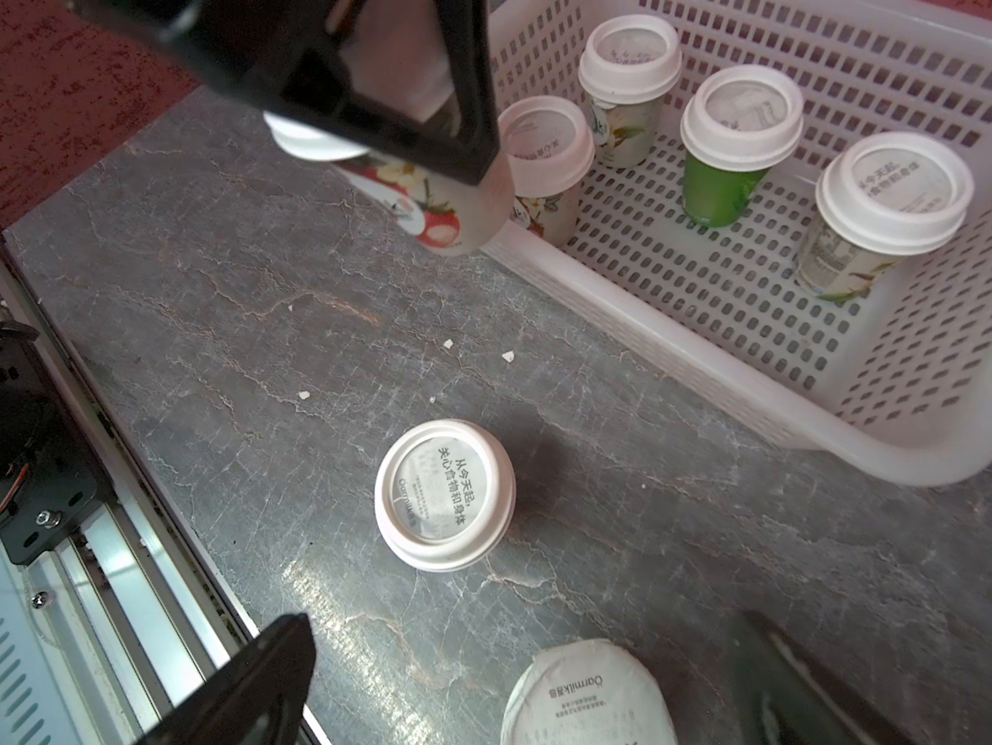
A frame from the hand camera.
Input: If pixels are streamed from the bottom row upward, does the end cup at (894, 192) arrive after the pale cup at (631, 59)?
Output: no
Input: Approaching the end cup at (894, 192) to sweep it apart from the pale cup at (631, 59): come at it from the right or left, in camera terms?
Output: left
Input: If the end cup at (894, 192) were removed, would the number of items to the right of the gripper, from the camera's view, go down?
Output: yes
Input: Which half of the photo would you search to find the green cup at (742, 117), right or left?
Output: right
